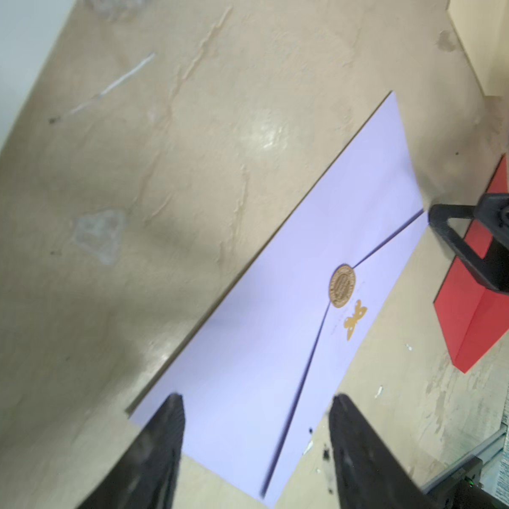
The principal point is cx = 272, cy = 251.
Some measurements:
Could you estimate how far the round gold seal is from the gripper's fingertips in each direction? Please give signed x, y, z in centimetres, where the axes are x right, y down, z forward. -> (5.1, -3.0, 8.2)
Express the envelope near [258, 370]'s location in a fingertip-centered frame whose axes match the camera (x right, y down, z forward). Units: centimetres. -> (-0.1, 0.8, 4.8)
